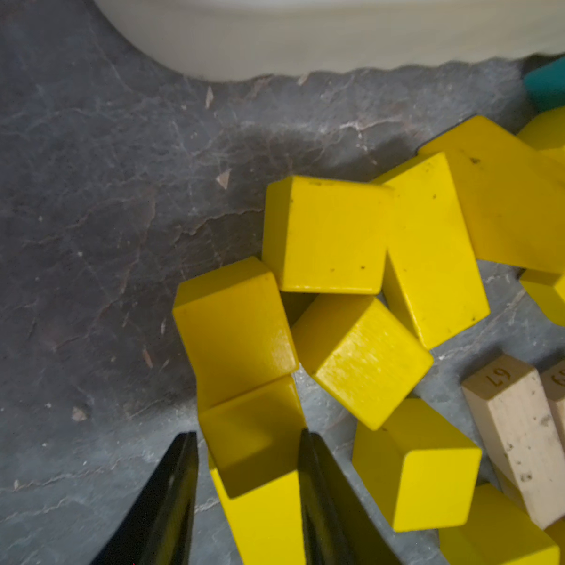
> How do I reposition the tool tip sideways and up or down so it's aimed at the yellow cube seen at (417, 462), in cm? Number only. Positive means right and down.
(5.8, 1.2)
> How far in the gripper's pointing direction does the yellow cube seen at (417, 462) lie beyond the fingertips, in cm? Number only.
0.5
